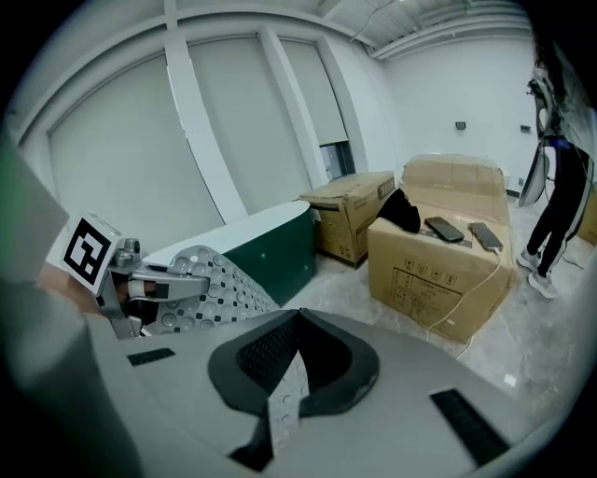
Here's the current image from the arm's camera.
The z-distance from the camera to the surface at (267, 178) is 1285 mm.
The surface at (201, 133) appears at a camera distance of 790 mm.
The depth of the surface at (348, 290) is 821 mm.
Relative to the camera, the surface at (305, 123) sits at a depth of 1117 mm.
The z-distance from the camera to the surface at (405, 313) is 554 mm.
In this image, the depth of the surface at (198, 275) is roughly 179 mm.
